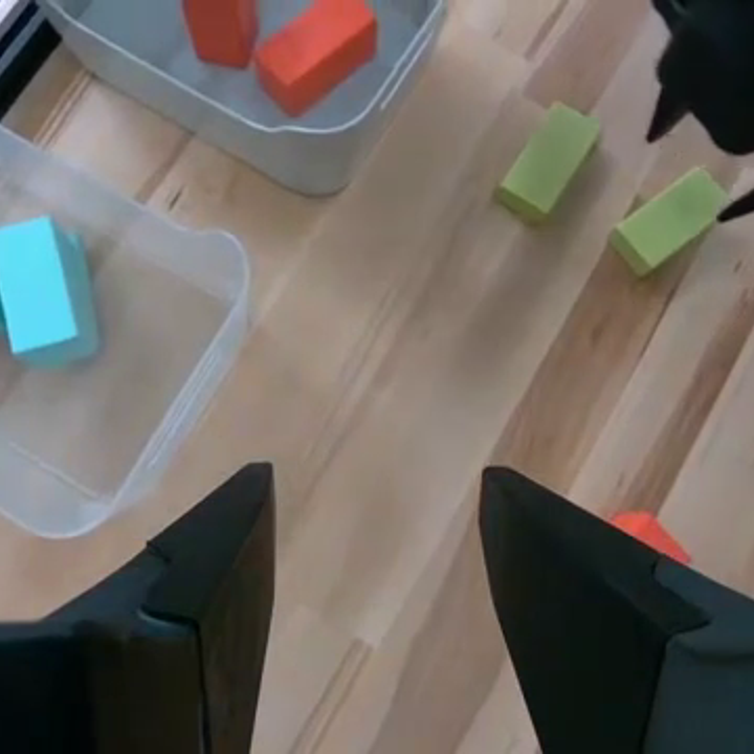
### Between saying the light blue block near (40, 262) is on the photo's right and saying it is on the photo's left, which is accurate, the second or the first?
the second

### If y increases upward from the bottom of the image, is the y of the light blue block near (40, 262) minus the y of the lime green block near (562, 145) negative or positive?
negative

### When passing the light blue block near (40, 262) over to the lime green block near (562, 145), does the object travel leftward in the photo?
no

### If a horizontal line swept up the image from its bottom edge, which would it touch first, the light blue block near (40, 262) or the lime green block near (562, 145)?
the light blue block

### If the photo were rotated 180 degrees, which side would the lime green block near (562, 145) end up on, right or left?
left

